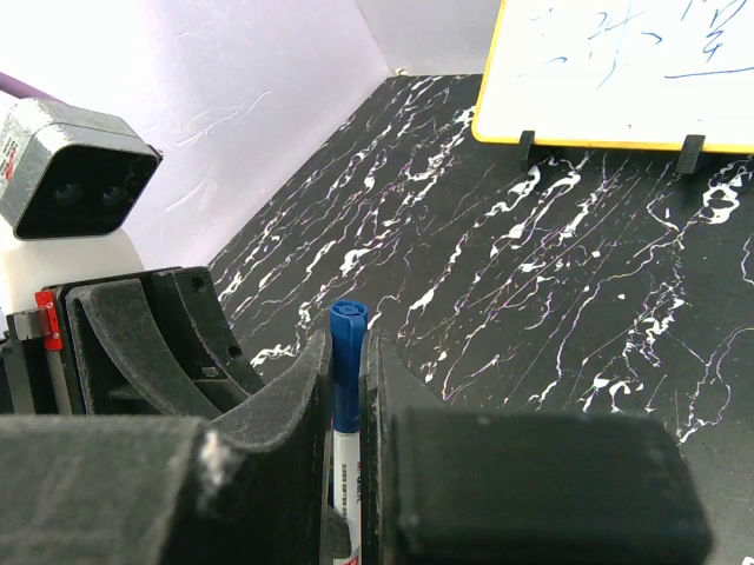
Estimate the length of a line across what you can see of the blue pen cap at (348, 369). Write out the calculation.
Physical span ≈ 4.3 cm
Edges: (348, 300), (348, 432)
Span in pixels = 432 - 300 = 132 px
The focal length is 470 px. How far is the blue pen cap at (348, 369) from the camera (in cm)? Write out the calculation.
Depth = focal length · physical span / span in pixels = 470 · 4.3 / 132 = 15.3 cm
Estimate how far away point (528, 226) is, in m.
0.438
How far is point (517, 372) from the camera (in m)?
0.352
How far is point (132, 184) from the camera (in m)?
0.173
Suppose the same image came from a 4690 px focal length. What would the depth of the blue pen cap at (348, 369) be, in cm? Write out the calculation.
Depth = focal length · physical span / span in pixels = 4690 · 4.3 / 132 = 152.8 cm
